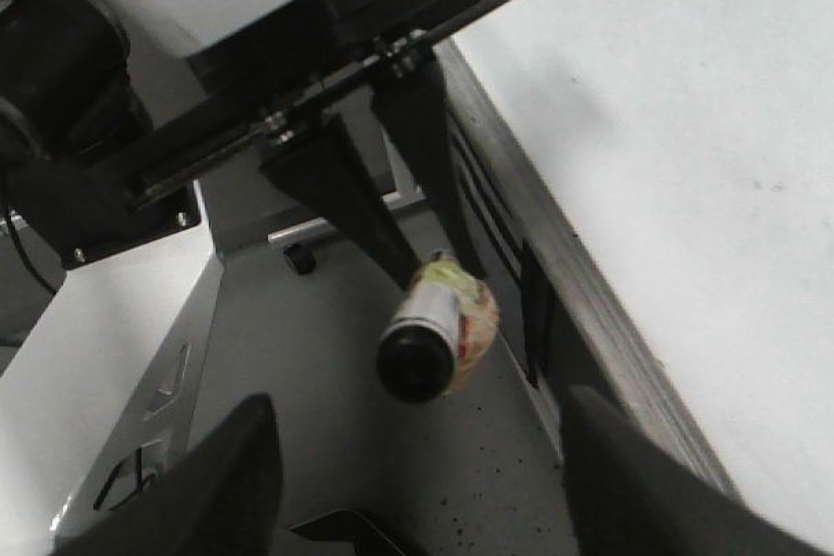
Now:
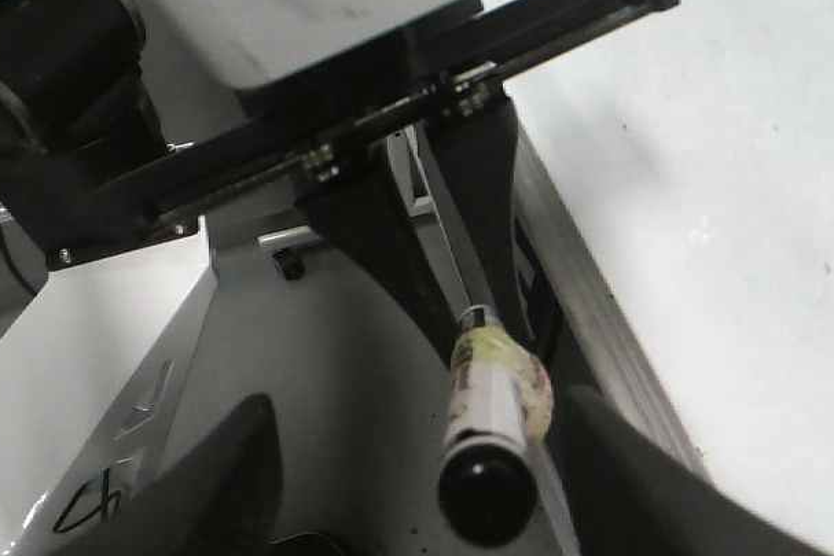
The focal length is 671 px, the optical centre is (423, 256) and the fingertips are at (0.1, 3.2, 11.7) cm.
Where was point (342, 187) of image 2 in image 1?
[298, 147]
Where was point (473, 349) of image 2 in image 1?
[422, 275]
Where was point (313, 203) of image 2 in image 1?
[274, 164]
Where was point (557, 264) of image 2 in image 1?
[525, 211]
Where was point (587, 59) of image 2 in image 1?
[532, 22]
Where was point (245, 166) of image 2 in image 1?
[214, 140]
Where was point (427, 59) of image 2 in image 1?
[354, 28]
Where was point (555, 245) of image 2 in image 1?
[522, 195]
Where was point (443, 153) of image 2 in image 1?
[383, 112]
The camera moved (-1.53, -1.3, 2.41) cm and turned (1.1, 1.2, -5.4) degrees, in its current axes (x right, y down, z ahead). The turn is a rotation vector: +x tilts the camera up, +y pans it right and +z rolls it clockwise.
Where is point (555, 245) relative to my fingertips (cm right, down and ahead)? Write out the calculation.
Match in image 1: (522, 195)
Lens distortion: small
Corrected for the turn = (522, 195) rotated by (-1.1, -1.2, 5.4) degrees = (512, 217)
Disparity in x = 512 - 555 = -43 px
Pixels from centre = 512 - 423 = 89 px
Depth = (focal length · move right - pixels from centre · move ahead) / disparity = (671 · (-1.53) - 89 · 2.41) / (-43) = (-1026.63 - 214.49) / (-43) = -1241.12 / (-43) = 28.9 cm
Right of the camera = (x - centre x) · depth / focal length = (555 - 423) · 28.9 / 671 = 5.7 cm
Down from the camera = (y - centre y) · depth / focal length = (245 - 256) · 28.9 / 671 = -0.5 cm
From the fingertips = (right, down, depth) - fingertips = (5.7, -0.5, 28.9) - (0.1, 3.2, 11.7) = (5.6, -3.7, 17.2) cm
Between the fingers? no
